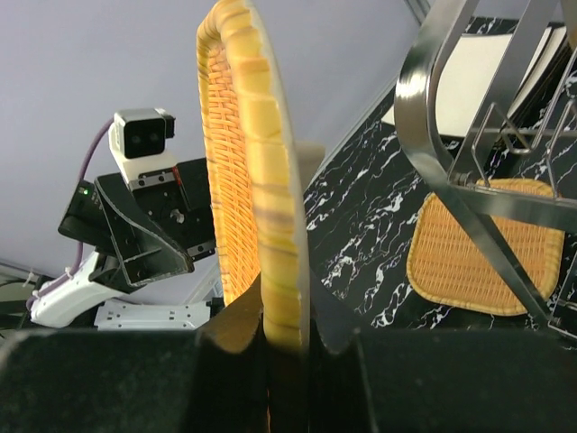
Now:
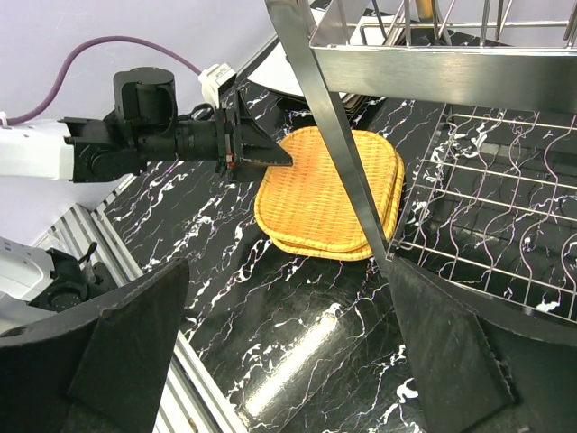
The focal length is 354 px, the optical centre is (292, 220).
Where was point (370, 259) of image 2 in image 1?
[529, 315]
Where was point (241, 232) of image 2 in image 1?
[382, 274]
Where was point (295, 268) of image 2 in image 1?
[440, 317]
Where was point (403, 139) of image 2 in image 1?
[567, 172]
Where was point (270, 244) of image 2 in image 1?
[412, 289]
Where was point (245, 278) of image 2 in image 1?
[388, 322]
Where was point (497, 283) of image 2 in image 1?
out of view
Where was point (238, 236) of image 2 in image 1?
[379, 279]
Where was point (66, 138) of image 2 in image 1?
moved
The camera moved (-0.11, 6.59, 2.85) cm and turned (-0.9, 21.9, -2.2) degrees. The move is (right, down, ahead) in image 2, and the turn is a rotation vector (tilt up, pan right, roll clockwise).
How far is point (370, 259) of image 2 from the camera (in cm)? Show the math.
Match in image 1: (529, 315)
Lens distortion: small
Corrected for the turn = (529, 315) rotated by (0.9, -21.9, 2.2) degrees = (363, 301)
Parallax in y = 301 − 259 = 42 px
Pixels from centre = 301 − 220 = 81 px
Depth = (focal length × move down − pixels from centre × move ahead) / parallax = (354 × 6.59 − 81 × 2.85) / 42 = (2332.86 − 230.85) / 42 = 2102.01 / 42 = 50.0 cm
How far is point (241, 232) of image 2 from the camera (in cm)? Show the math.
Match in image 1: (382, 274)
Lens distortion: small
Corrected for the turn = (382, 274) rotated by (0.9, -21.9, 2.2) degrees = (243, 268)
Parallax in y = 268 − 232 = 36 px
Pixels from centre = 268 − 220 = 48 px
Depth = (focal length × move down − pixels from centre × move ahead) / parallax = (354 × 6.59 − 48 × 2.85) / 36 = (2332.86 − 136.8) / 36 = 2196.06 / 36 = 61.0 cm
